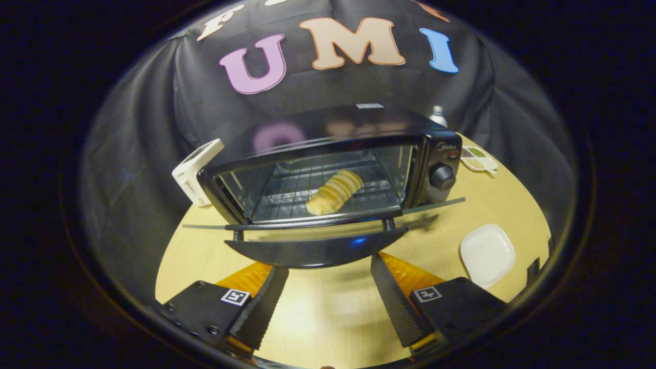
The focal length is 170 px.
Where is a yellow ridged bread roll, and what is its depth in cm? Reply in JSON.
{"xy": [334, 192], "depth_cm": 22.5}
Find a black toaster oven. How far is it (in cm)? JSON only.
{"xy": [435, 148], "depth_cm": 14.7}
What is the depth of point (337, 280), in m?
0.217
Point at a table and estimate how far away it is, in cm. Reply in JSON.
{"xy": [461, 205], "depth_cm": 28.9}
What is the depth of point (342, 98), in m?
0.544
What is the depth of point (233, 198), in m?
0.211
